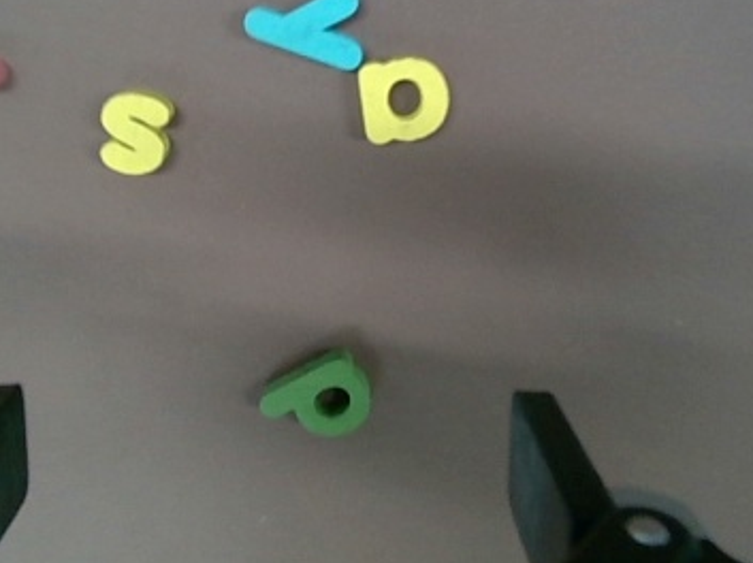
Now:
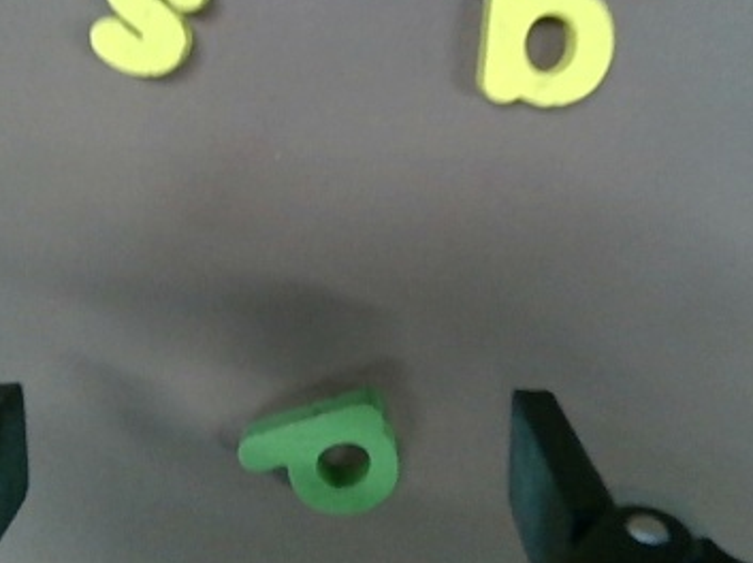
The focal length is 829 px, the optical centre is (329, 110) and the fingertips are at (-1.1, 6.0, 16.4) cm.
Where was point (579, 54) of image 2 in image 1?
[426, 102]
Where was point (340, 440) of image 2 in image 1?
[327, 386]
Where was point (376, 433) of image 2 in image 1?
[350, 378]
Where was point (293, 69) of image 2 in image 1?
[240, 148]
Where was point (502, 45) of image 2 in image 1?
[373, 107]
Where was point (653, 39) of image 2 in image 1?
[474, 81]
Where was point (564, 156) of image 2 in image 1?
[435, 171]
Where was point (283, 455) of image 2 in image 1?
[291, 403]
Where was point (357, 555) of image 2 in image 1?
[358, 460]
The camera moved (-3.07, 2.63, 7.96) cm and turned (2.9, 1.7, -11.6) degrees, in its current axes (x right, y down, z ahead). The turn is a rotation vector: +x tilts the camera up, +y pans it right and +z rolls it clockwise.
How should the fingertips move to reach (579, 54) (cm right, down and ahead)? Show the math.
Same point in image 1: (426, 102)
Lens distortion: small
Without the rotation = (426, 102) rotated by (-2.9, -1.7, 11.6) degrees = (397, 161)
Shift in x = 397 - 579 = -182 px
Pixels from centre = 397 - 329 = 68 px
Depth = (focal length * move right - pixels from centre * move ahead) / shift = (829 * (-3.07) - 68 * 7.96) / (-182) = (-2545.03 - 541.28) / (-182) = -3086.31 / (-182) = 17.0 cm
Right of the camera = (x - centre x) * depth / focal length = (579 - 329) * 17.0 / 829 = 5.1 cm
Down from the camera = (y - centre y) * depth / focal length = (54 - 110) * 17.0 / 829 = -1.1 cm
From the fingertips = (right, down, depth) - fingertips = (5.1, -1.1, 17.0) - (-1.1, 6.0, 16.4) = (6.2, -7.1, 0.6) cm
Would the fingertips close on that exact spot? no
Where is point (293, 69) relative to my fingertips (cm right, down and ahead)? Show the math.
Same point in image 1: (240, 148)
Lens distortion: small
Without the rotation = (240, 148) rotated by (-2.9, -1.7, 11.6) degrees = (205, 169)
Shift in y = 169 - 69 = 100 px
Pixels from centre = 169 - 110 = 59 px
Depth = (focal length * move down - pixels from centre * move ahead) / shift = (829 * 2.63 - 59 * 7.96) / 100 = (2180.27 - 469.64) / 100 = 1710.63 / 100 = 17.1 cm
Right of the camera = (x - centre x) * depth / focal length = (293 - 329) * 17.1 / 829 = -0.7 cm
Down from the camera = (y - centre y) * depth / focal length = (69 - 110) * 17.1 / 829 = -0.8 cm
From the fingertips = (right, down, depth) - fingertips = (-0.7, -0.8, 17.1) - (-1.1, 6.0, 16.4) = (0.4, -6.8, 0.7) cm
Would the fingertips close on that exact spot? no
